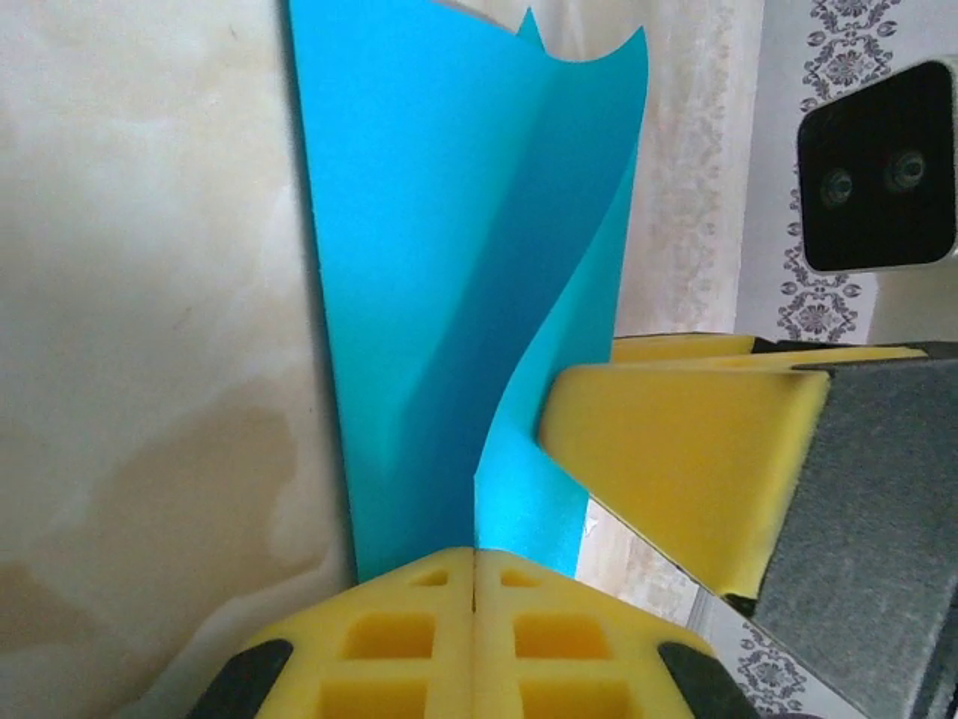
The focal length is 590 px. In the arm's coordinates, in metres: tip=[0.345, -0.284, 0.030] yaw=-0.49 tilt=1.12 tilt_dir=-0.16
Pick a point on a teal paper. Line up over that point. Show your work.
Teal paper: pixel (470, 156)
Going straight down, the gripper lands at: (397, 558)
Gap right in the image ~ 0.009 m
Gap up in the image ~ 0.067 m
Image right, in the arm's axes = (cos(yaw), sin(yaw)) = (cos(-0.49), sin(-0.49)) = (0.882, -0.471)
Image up, in the arm's axes = (-sin(yaw), cos(yaw)) = (0.471, 0.882)
Move = gap right * image right + gap up * image up = 0.009 * (0.882, -0.471) + 0.067 * (0.471, 0.882) = (0.039, 0.055) m
Goal = tip + move = (0.345, -0.284) + (0.039, 0.055) = (0.384, -0.229) m
Length of the move = sqrt(0.039**2 + 0.055**2) = 0.067 m
Lined up before the move (within 0.02 m)? 0.067 >= 0.02, so no
